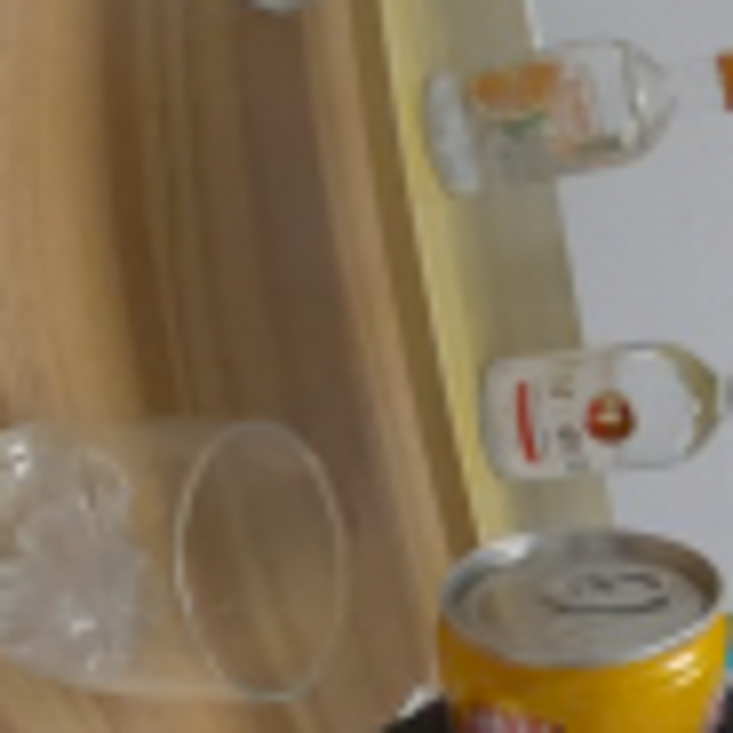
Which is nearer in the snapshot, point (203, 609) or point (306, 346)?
point (203, 609)

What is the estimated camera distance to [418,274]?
0.604 feet

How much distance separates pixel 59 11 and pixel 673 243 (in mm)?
1841

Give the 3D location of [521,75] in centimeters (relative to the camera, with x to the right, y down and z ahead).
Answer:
(3.9, -8.1, 17.7)

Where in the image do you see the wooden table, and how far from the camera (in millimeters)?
[35,227], 250 millimeters

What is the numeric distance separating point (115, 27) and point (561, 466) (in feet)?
0.91

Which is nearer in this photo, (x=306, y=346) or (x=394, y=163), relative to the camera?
(x=394, y=163)

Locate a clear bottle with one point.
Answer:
[561,107]

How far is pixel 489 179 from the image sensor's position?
0.20 meters

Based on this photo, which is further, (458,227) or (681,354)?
(458,227)

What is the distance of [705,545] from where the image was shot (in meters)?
1.91

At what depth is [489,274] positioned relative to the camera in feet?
0.76

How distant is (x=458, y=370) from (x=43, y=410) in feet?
0.53

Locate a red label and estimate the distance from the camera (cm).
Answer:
(617, 418), 18.2 cm

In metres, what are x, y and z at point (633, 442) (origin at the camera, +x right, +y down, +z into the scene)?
(0.073, 0.021, 0.182)

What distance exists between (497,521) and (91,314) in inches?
7.21

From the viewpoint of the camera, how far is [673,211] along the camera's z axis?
5.823ft

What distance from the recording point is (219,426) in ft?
0.47

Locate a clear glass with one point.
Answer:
(155, 553)

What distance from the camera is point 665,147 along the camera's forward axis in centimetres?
175.0

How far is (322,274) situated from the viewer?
44.0cm
